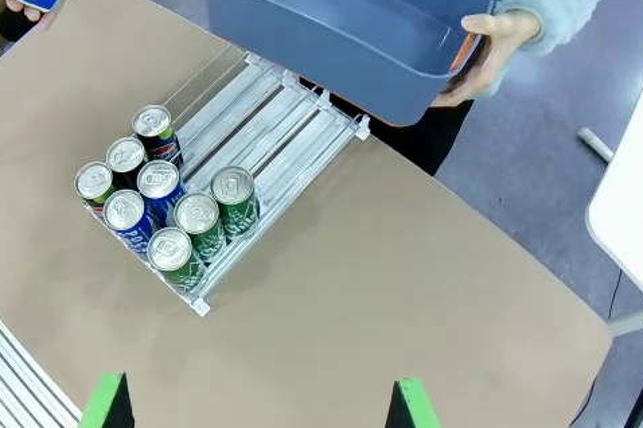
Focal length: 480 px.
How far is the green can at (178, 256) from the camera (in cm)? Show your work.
Real size ≈ 4.8 cm
Opposite edges: (161, 274), (191, 244)
Size in the image = √((191 - 161)² + (274 - 244)²) = 42 px
Distance from the camera = focal length · real size / size in the image = 480 · 4.8 / 42 = 54.9 cm
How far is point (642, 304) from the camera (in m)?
1.456
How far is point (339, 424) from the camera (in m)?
0.600
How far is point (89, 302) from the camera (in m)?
0.674
